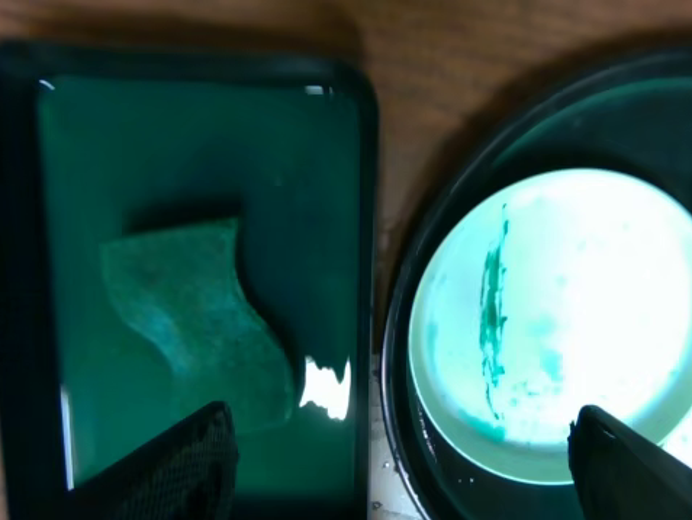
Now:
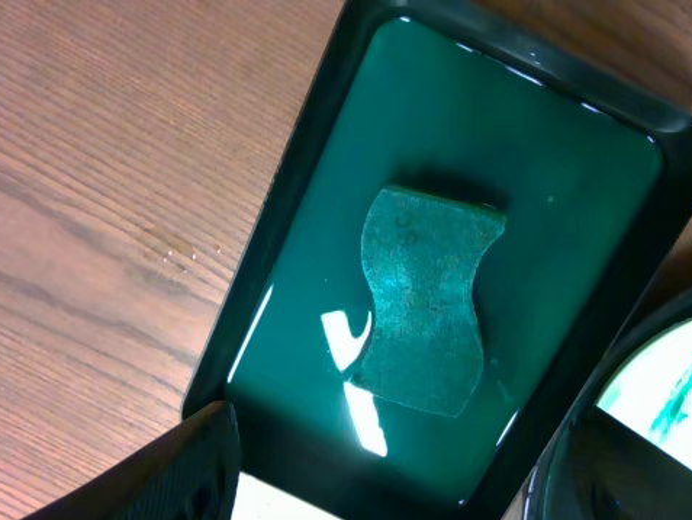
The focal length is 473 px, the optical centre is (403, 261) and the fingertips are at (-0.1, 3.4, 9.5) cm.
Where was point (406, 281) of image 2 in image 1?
[167, 318]
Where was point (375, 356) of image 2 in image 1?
[180, 402]
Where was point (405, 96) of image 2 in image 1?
[97, 149]
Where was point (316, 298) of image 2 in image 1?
[116, 371]
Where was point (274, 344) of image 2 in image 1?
[99, 433]
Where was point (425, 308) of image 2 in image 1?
[197, 335]
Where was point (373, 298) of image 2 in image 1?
[159, 347]
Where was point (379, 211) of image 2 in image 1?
[110, 267]
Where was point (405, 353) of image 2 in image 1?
[201, 386]
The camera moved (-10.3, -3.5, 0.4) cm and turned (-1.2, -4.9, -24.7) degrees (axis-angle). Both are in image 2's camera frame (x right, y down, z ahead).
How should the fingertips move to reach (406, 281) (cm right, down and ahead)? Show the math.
Match in image 1: (167, 318)
Lens distortion: small
Corrected for the turn = (167, 318) rotated by (1.2, 4.9, 24.7) degrees = (214, 215)
Disparity in x = 214 - 406 = -192 px
Pixels from centre = 214 - 403 = -189 px
Depth = (focal length × move right - pixels from centre × move ahead) / disparity = (473 × (-10.3) - (-189) × 0.4) / (-192) = (-4871.9 - (-75.6)) / (-192) = -4796.3 / (-192) = 25.0 cm
Right of the camera = (x - centre x) × depth / focal length = (406 - 403) × 25.0 / 473 = 0.2 cm
Down from the camera = (y - centre y) × depth / focal length = (281 - 261) × 25.0 / 473 = 1.1 cm
Offset = (right, down, depth) - fingertips = (0.2, 1.1, 25.0) - (-0.1, 3.4, 9.5) = (0.3, -2.3, 15.5) cm
Between the fingers? no
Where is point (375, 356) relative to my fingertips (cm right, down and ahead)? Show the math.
Match in image 1: (180, 402)
Lens distortion: small
Corrected for the turn = (180, 402) rotated by (1.2, 4.9, 24.7) degrees = (193, 293)
Disparity in x = 193 - 375 = -182 px
Pixels from centre = 193 - 403 = -210 px
Depth = (focal length × move right - pixels from centre × move ahead) / disparity = (473 × (-10.3) - (-210) × 0.4) / (-182) = (-4871.9 - (-84)) / (-182) = -4787.9 / (-182) = 26.3 cm
Right of the camera = (x - centre x) × depth / focal length = (375 - 403) × 26.3 / 473 = -1.6 cm
Down from the camera = (y - centre y) × depth / focal length = (356 - 261) × 26.3 / 473 = 5.3 cm
Offset = (right, down, depth) - fingertips = (-1.6, 5.3, 26.3) - (-0.1, 3.4, 9.5) = (-1.5, 1.9, 16.8) cm
Between the fingers? no
